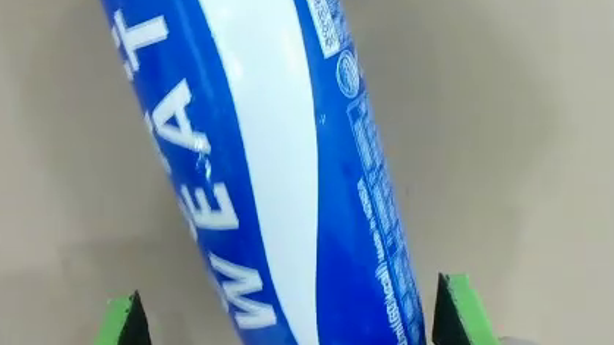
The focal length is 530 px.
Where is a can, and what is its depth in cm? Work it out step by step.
Position in the image: (251, 132)
Edges: (166, 169), (368, 102)
Apparent size = √((368 - 166)² + (169 - 102)²) = 213 px
True size ≈ 4.4 cm
Distance from the camera = focal length × true size / apparent size = 530 × 4.4 / 213 = 10.9 cm
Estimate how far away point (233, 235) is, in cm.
10.9
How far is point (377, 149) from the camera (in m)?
0.112
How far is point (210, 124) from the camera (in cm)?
10.0
